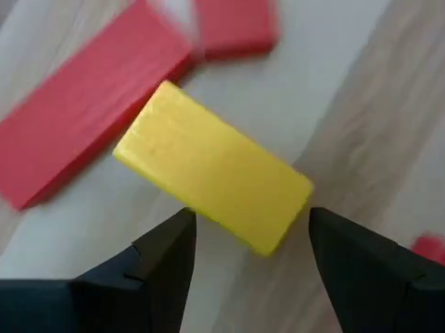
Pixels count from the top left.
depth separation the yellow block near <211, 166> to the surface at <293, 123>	3.3 cm
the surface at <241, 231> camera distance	9.6 cm
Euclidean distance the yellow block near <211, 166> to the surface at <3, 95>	9.0 cm
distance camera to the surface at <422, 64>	13.1 cm
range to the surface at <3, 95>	11.7 cm
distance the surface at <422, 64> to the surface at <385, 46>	1.9 cm
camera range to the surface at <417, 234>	13.5 cm
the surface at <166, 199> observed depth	12.4 cm
